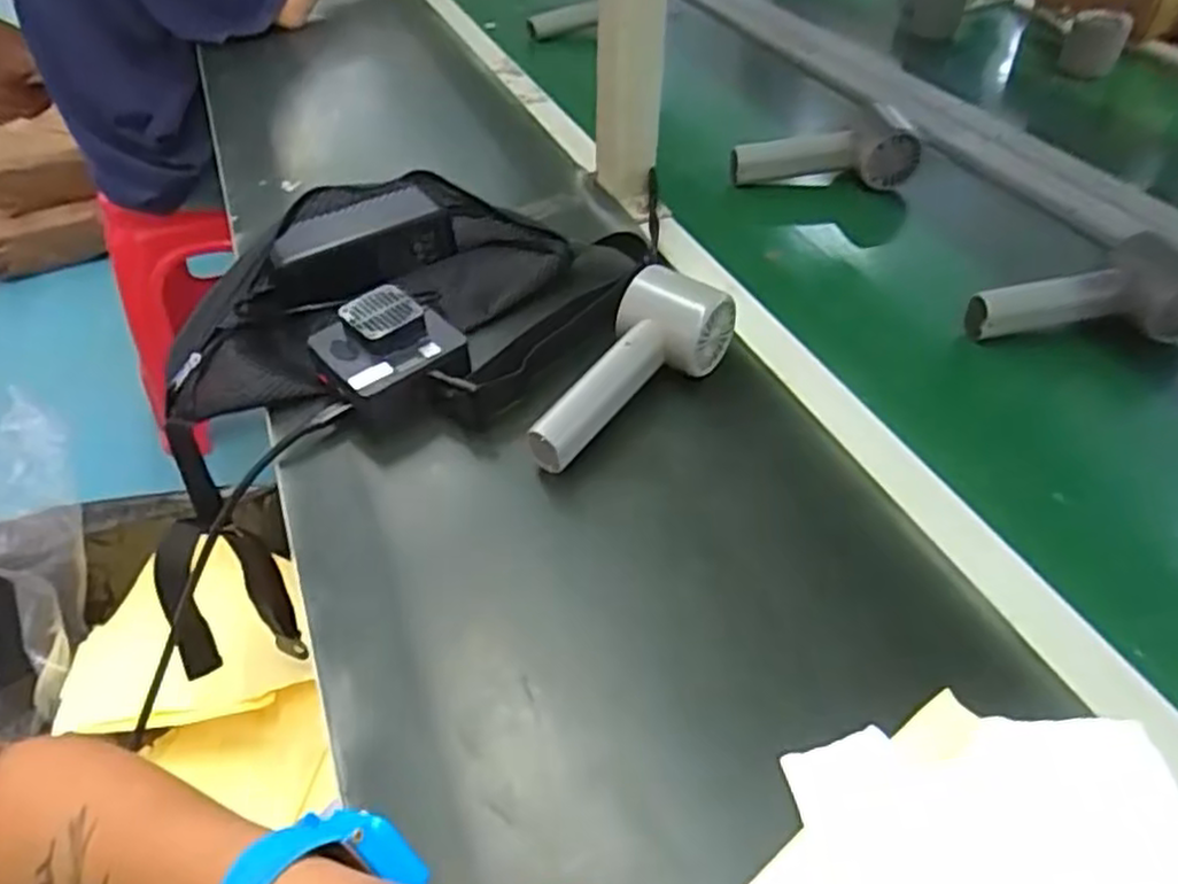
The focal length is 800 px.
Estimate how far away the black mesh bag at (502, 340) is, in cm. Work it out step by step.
Edges: (165, 614), (655, 178)
True span ≈ 44.4 cm
Span in the image = √((655 − 165)² + (614 − 178)²) = 656 px
Distance from the camera = focal length × true span ÷ span in the image = 800 × 44.4 ÷ 656 = 54.1 cm
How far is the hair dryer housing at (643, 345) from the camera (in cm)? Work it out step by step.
Edges: (691, 278), (556, 474)
True span ≈ 14.3 cm
Span in the image = √((691 − 556)² + (474 − 278)²) = 238 px
Distance from the camera = focal length × true span ÷ span in the image = 800 × 14.3 ÷ 238 = 48.1 cm
